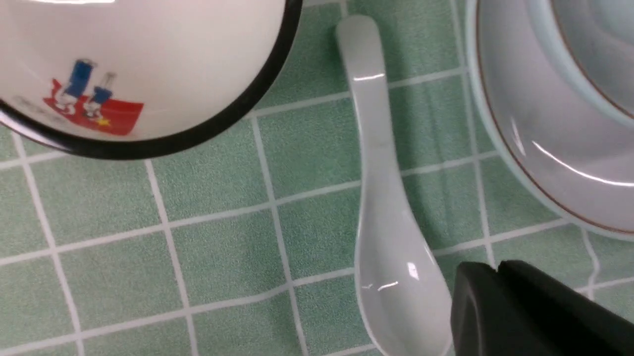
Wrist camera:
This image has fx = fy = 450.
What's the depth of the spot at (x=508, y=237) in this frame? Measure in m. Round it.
0.22 meters
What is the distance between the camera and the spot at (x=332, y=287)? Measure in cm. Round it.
21 centimeters
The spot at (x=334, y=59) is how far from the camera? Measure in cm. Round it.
19 centimeters
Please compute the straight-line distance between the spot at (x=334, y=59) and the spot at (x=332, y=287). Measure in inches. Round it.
4 inches
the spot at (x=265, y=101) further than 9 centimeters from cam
Yes
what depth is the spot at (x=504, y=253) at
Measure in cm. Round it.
22 centimeters
